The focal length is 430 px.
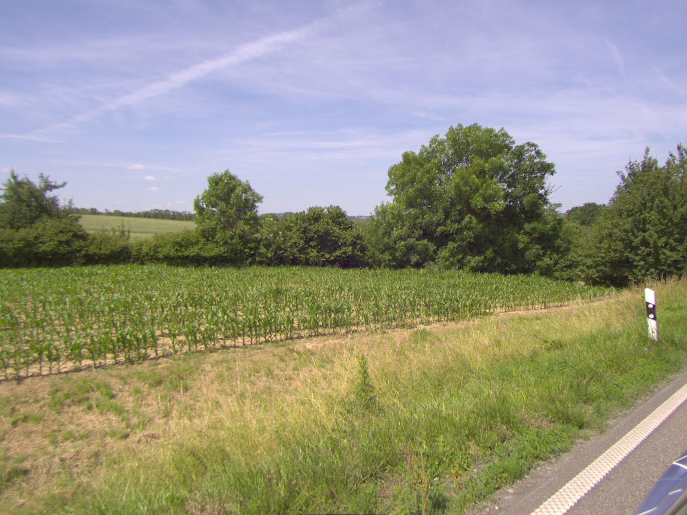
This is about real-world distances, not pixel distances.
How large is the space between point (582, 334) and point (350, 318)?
569 cm

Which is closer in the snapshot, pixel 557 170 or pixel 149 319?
pixel 149 319

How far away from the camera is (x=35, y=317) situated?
10.4m

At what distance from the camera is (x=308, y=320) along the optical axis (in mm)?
10720

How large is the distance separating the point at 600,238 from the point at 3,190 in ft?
122

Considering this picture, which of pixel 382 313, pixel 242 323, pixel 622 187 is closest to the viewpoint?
pixel 242 323

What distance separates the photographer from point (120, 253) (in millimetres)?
25580

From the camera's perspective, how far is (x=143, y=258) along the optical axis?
26.1 m

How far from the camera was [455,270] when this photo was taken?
3042cm

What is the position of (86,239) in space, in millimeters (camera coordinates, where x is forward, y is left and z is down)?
(24809, 14953, -1018)

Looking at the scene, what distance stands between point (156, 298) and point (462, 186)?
22.5 m

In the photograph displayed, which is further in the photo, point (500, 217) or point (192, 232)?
point (500, 217)

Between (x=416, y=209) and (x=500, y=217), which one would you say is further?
(x=500, y=217)

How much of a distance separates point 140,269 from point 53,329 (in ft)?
43.6

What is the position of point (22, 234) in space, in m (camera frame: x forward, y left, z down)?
(22.26, 16.76, -1.16)

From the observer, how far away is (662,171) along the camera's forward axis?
2760 cm

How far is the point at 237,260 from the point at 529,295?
17.6 m

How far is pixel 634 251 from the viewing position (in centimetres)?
2620

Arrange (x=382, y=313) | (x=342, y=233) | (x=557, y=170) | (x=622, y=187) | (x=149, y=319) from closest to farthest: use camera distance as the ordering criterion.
(x=149, y=319) → (x=382, y=313) → (x=342, y=233) → (x=622, y=187) → (x=557, y=170)

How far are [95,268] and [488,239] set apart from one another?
2644 cm

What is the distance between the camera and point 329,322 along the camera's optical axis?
36.4 feet

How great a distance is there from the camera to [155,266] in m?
23.1

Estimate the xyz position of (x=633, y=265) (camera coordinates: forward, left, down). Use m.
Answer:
(28.52, -19.44, 0.48)
